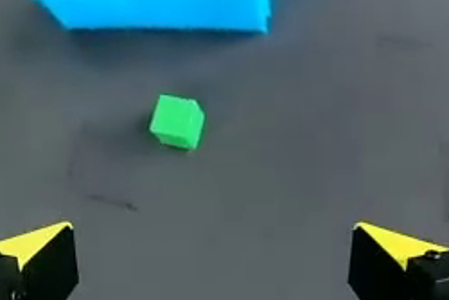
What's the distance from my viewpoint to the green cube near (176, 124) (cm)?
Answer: 28 centimeters
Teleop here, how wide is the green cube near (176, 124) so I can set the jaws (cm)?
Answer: 4 centimeters
